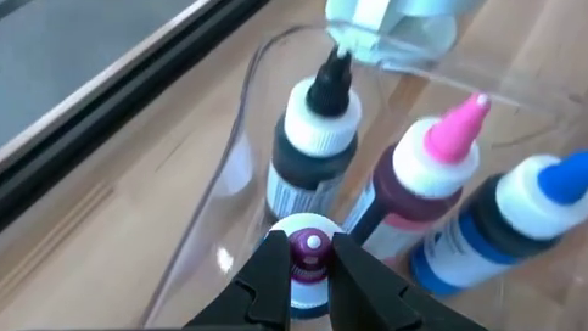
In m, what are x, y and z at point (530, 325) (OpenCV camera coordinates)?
(0.129, 0.087, 0.213)

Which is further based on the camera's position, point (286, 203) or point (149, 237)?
point (149, 237)

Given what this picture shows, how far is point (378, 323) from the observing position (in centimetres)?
6.3

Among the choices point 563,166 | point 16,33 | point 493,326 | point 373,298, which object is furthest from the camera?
point 16,33

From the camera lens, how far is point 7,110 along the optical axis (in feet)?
3.998

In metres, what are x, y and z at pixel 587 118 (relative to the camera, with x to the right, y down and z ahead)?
(0.216, -0.034, 0.297)

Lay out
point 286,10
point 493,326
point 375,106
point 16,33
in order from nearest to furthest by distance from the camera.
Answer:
point 493,326, point 375,106, point 286,10, point 16,33

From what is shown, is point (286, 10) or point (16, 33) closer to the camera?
point (286, 10)

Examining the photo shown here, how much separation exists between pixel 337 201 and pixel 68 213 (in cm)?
15.6

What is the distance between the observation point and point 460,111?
12.8 centimetres

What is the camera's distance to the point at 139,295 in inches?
7.83

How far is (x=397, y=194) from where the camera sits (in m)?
0.149

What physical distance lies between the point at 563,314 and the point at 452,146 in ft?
0.515

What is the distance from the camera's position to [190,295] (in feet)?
0.662

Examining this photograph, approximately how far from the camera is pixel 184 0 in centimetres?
156.8

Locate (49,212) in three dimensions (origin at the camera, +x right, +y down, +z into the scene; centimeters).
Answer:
(-13.9, 2.6, 21.7)

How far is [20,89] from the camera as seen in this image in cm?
126.3

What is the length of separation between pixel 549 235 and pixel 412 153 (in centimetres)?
5.6

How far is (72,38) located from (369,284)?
64.19 inches

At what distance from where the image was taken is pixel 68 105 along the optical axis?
0.768ft

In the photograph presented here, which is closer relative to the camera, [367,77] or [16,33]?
[367,77]

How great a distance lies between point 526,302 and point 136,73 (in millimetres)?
271

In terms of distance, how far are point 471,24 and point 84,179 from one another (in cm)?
31.9
